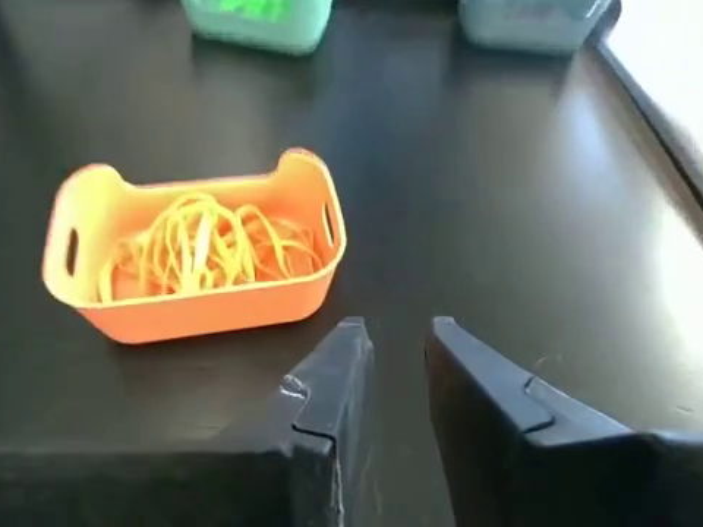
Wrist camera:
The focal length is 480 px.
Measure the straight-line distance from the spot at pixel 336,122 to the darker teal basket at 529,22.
271 mm
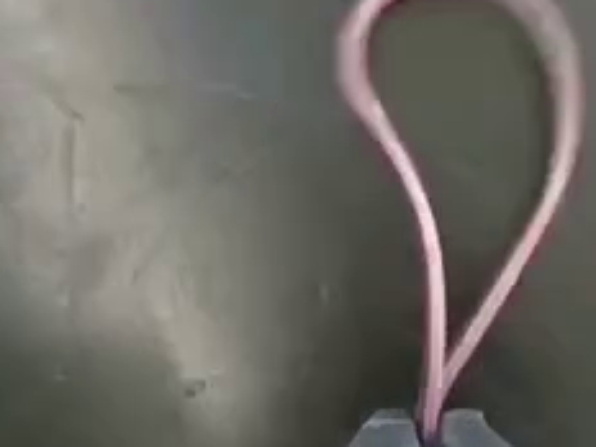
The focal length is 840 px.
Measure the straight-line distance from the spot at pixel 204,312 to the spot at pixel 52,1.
53 mm
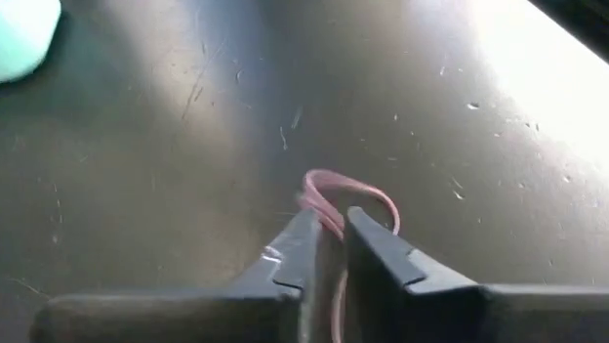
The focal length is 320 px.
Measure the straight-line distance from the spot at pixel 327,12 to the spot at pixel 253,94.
86 mm
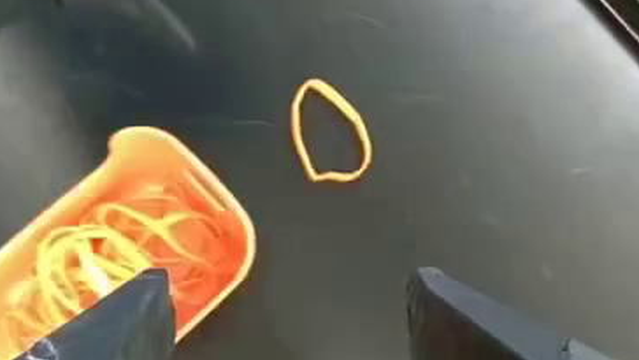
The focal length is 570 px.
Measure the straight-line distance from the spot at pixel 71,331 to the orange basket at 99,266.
253 mm
